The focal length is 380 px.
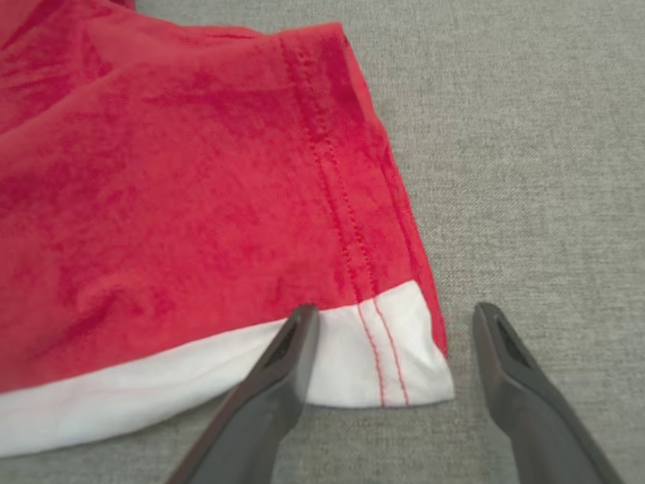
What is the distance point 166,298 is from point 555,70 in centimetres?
15.1

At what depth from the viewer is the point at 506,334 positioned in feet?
0.27

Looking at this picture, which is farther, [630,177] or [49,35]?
[49,35]

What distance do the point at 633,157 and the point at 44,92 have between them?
189 mm

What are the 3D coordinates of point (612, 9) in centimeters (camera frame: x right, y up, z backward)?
(12.8, 10.5, -15.3)

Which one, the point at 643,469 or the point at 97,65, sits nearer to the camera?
the point at 643,469

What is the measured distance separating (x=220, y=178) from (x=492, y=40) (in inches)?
4.68

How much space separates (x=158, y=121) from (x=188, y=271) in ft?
0.14

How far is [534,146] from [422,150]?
0.118 feet

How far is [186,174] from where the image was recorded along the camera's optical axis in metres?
0.11

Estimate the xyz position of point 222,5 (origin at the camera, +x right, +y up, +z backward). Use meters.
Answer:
(-0.045, 0.106, -0.183)

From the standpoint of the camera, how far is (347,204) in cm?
10.6

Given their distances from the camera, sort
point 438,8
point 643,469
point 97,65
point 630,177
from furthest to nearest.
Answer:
1. point 438,8
2. point 97,65
3. point 630,177
4. point 643,469

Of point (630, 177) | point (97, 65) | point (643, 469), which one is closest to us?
point (643, 469)

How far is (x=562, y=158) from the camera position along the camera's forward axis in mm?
110

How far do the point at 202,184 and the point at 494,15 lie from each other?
0.460ft

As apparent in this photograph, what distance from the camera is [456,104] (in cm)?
12.7

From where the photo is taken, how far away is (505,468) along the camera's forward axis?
7.7 centimetres

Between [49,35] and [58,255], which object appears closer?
[58,255]

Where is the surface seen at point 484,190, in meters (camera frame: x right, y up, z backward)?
(0.047, 0.015, -0.108)

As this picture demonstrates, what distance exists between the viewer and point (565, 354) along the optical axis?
83 mm

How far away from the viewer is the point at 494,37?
0.15 metres

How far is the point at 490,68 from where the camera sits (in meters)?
0.14
